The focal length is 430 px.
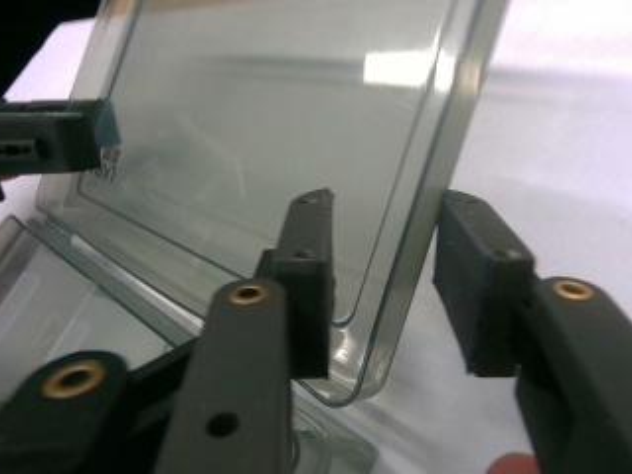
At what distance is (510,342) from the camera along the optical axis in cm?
6.9

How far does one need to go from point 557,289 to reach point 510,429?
5.6cm

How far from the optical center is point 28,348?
0.18 metres

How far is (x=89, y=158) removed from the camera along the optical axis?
0.631 feet

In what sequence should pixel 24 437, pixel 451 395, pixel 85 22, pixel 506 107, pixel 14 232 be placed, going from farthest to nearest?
pixel 85 22 > pixel 14 232 > pixel 506 107 > pixel 451 395 > pixel 24 437

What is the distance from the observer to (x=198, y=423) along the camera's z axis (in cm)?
4.7

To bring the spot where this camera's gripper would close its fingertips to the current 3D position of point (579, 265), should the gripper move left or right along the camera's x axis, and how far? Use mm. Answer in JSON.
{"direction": "right", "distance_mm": 52}

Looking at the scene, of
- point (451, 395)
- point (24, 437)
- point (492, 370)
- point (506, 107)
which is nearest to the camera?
point (24, 437)

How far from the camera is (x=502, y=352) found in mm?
70

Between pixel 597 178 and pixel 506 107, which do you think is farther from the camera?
pixel 506 107

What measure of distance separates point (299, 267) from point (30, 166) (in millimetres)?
165

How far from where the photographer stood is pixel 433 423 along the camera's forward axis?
0.11 meters

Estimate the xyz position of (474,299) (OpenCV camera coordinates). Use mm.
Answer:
(27, 11, 71)

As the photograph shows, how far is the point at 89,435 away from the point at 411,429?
0.09m

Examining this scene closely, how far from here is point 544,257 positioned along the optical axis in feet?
0.38

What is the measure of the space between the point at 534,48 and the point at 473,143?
4.3cm

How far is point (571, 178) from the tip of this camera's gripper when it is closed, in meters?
0.06

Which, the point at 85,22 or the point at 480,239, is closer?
the point at 480,239

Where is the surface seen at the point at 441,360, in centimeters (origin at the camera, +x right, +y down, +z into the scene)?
(3.6, 3.5, 11.9)

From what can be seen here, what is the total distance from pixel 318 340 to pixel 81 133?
0.16m

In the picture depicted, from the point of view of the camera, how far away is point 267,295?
7.1 centimetres

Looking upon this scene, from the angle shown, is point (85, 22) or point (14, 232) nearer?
point (14, 232)

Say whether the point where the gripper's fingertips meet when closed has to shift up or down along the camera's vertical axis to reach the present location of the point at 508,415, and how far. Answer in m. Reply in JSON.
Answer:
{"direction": "down", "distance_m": 0.039}

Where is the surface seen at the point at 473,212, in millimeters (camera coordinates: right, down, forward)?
(32, -5, 86)

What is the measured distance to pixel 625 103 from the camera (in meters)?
0.12

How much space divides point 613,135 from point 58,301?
21.4cm

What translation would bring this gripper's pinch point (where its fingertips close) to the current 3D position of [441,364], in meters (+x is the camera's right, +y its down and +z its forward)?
(0.016, 0.029, 0.007)
